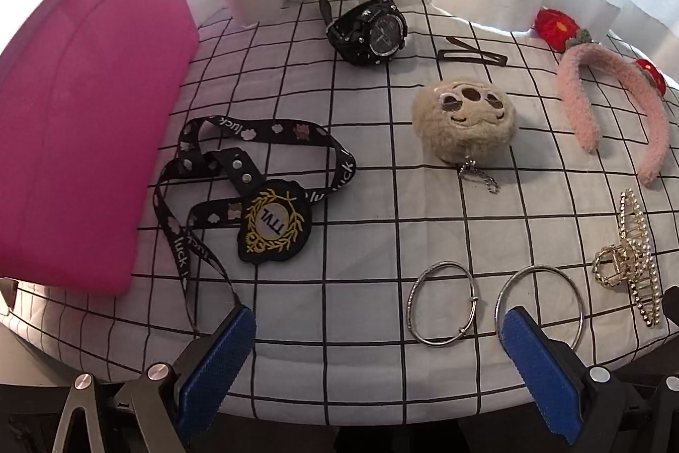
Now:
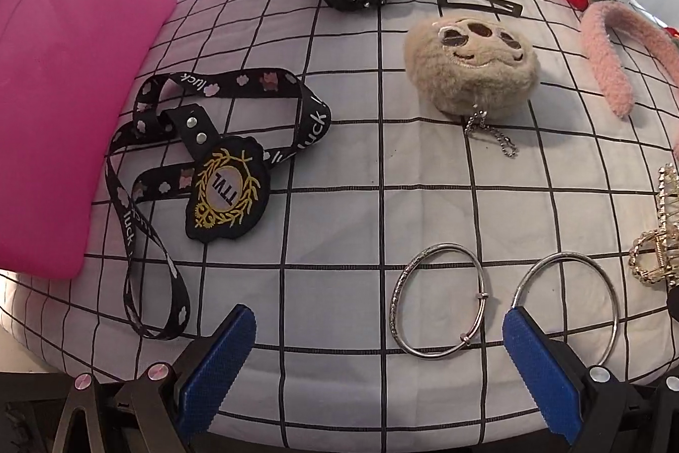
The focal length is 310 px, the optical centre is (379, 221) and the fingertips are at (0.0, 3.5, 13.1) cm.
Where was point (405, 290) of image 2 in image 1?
[417, 297]
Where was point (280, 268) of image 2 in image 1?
[322, 283]
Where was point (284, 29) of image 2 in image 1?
[307, 81]
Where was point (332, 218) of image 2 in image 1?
[360, 244]
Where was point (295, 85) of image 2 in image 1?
[325, 137]
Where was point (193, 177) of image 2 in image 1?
[241, 211]
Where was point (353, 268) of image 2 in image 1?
[378, 281]
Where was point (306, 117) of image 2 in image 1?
[338, 166]
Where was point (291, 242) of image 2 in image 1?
[330, 263]
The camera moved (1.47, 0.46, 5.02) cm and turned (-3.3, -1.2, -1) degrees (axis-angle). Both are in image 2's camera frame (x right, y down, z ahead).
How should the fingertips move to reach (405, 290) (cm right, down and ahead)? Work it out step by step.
In image 1: (417, 297)
Lens distortion: small
Corrected for the turn = (417, 297) rotated by (3.3, 1.2, 1) degrees = (422, 279)
Shift in x = 422 - 405 = 17 px
Pixels from centre = 422 - 379 = 43 px
Depth = (focal length * move right - pixels from centre * move ahead) / shift = (310 * 1.47 - 43 * 5.02) / 17 = (455.7 - 215.86) / 17 = 239.84 / 17 = 14.1 cm
Right of the camera = (x - centre x) * depth / focal length = (405 - 379) * 14.1 / 310 = 1.2 cm
Down from the camera = (y - centre y) * depth / focal length = (290 - 221) * 14.1 / 310 = 3.1 cm
From the fingertips = (right, down, depth) - fingertips = (1.2, 3.1, 14.1) - (0.0, 3.5, 13.1) = (1.2, -0.4, 1.0) cm
Between the fingers? maybe
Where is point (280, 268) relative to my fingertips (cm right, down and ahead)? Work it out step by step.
In image 1: (322, 283)
Lens distortion: small
Corrected for the turn = (322, 283) rotated by (3.3, 1.2, 1) degrees = (328, 264)
Shift in x = 328 - 280 = 48 px
Pixels from centre = 328 - 379 = -51 px
Depth = (focal length * move right - pixels from centre * move ahead) / shift = (310 * 1.47 - (-51) * 5.02) / 48 = (455.7 - (-256.02)) / 48 = 711.72 / 48 = 14.8 cm
Right of the camera ≈ -4.9 cm
Down from the camera ≈ 2.3 cm
From the fingertips = (right, down, depth) - fingertips = (-4.9, 2.3, 14.8) - (0.0, 3.5, 13.1) = (-4.9, -1.2, 1.7) cm
Between the fingers? no
